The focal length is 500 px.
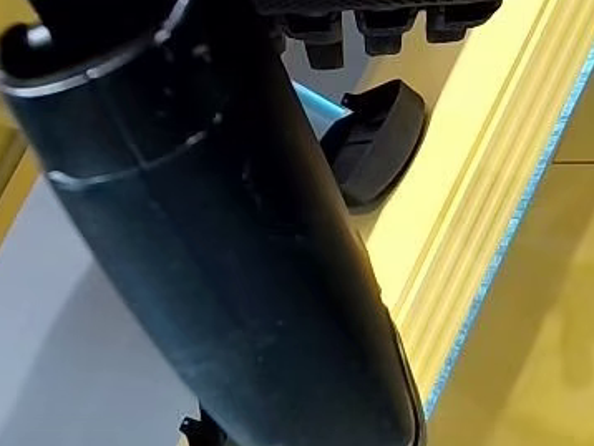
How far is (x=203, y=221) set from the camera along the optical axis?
61 mm

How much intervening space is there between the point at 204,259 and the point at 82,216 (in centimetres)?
1.6

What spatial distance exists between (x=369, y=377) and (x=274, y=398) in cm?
1.5

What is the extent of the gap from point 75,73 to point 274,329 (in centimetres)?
4.0

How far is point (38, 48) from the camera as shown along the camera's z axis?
56 millimetres

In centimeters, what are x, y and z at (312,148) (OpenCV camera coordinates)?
(0.2, -1.1, 6.9)

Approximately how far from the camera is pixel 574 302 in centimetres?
63.5

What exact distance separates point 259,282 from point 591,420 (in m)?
0.630

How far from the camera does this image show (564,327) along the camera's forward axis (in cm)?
63.5

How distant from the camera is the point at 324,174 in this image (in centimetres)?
7.1

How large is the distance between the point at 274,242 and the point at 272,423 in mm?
31

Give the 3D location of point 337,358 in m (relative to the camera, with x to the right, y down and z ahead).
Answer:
(0.006, 0.020, 0.075)

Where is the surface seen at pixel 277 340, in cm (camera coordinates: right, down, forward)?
(-0.2, 1.6, 7.1)

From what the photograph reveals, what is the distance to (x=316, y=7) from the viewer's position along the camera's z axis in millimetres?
82

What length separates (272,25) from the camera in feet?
0.291

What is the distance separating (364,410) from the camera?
0.082 m

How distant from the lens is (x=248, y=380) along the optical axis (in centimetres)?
7.3
